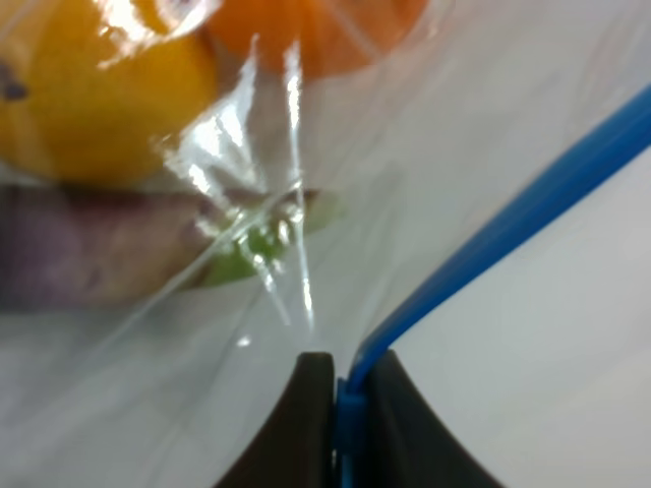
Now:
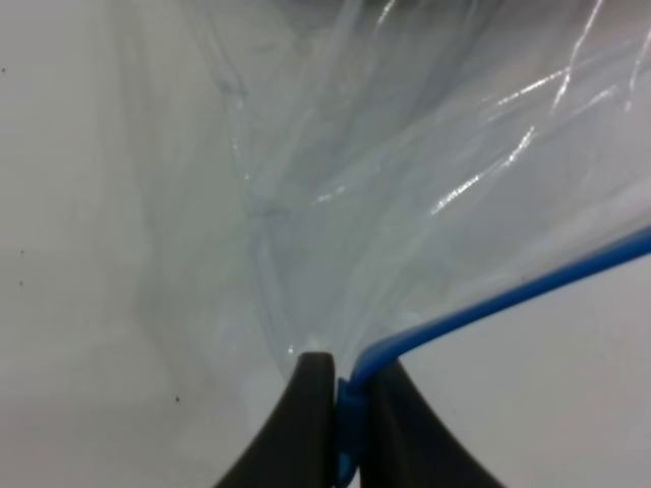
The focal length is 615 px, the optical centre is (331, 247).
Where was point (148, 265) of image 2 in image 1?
out of view
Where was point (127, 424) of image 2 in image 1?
out of view
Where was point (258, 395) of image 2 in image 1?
out of view
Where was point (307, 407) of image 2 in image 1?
on the gripper
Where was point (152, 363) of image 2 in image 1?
out of view
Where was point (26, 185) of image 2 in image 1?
out of view
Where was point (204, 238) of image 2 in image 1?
out of view
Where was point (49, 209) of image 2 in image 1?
out of view
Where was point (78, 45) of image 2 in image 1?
out of view
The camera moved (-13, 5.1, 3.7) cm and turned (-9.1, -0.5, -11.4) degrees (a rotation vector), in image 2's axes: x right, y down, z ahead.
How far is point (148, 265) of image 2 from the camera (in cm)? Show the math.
In image 1: out of view, so can't triangulate
Depth ≈ 18.7 cm
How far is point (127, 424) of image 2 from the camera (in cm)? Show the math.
In image 1: out of view, so can't triangulate
Depth ≈ 18.8 cm
